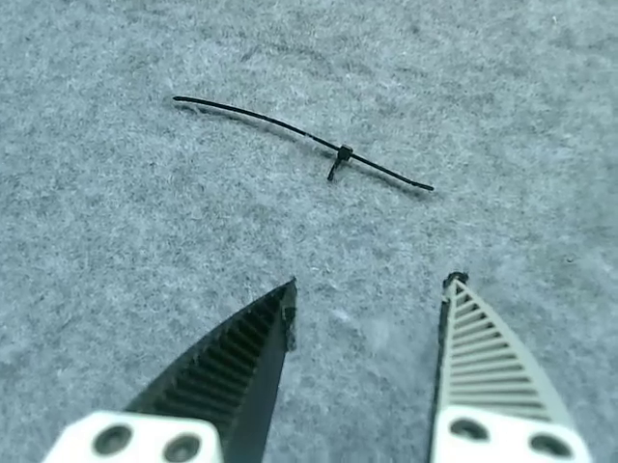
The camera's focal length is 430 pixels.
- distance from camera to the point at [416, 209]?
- 155 mm, roughly.
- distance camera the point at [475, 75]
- That's 163 mm.
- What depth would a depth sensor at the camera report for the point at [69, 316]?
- I'd estimate 169 mm.
